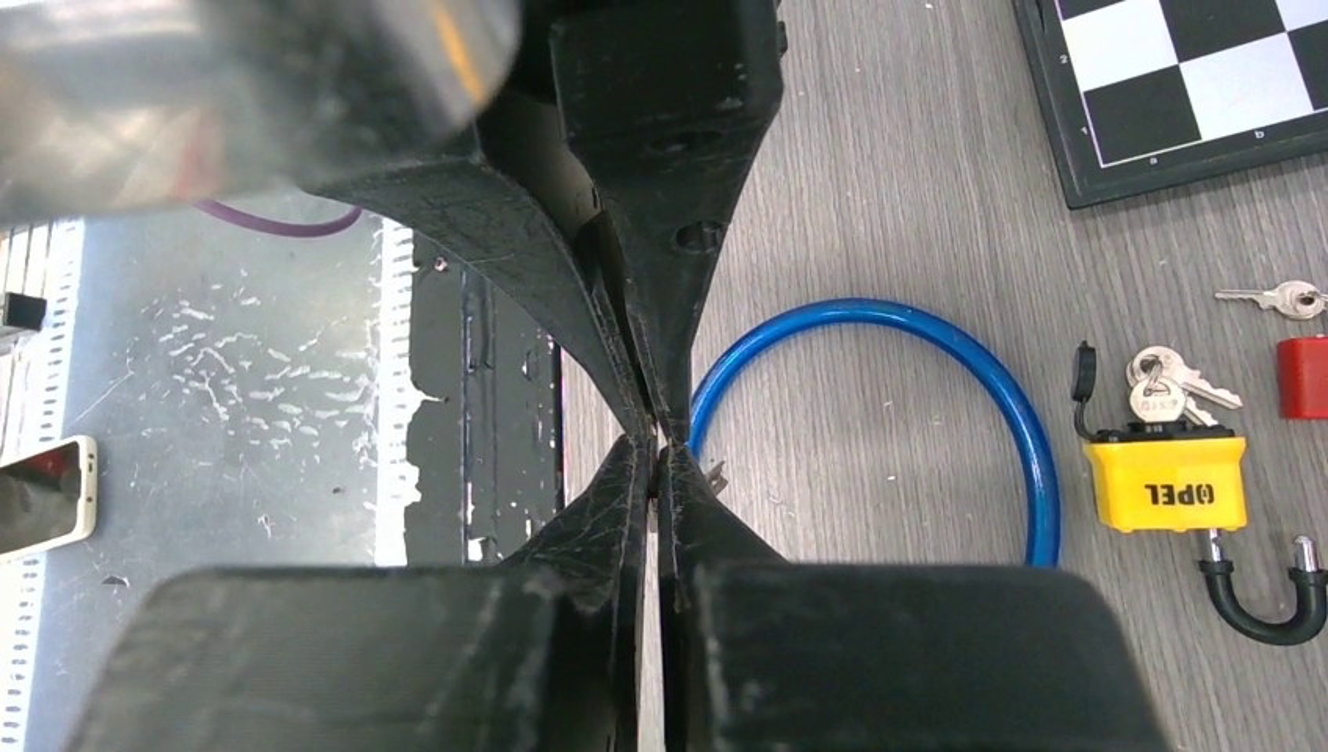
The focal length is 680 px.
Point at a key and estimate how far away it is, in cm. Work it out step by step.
Pixel: (1159, 398)
Opposite edges: (1140, 418), (1176, 382)
Size in the image = sqrt((1176 - 1140)^2 + (418 - 382)^2) = 51 px
True size ≈ 2.0 cm
Depth = focal length * true size / size in the image = 680 * 2.0 / 51 = 26.7 cm
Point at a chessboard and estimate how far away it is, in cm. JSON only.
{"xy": [1183, 82], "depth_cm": 27.5}
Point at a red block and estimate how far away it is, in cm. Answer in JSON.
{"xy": [1292, 353], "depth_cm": 25.3}
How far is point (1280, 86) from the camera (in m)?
0.263
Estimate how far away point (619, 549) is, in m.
0.086
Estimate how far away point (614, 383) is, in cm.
14.2
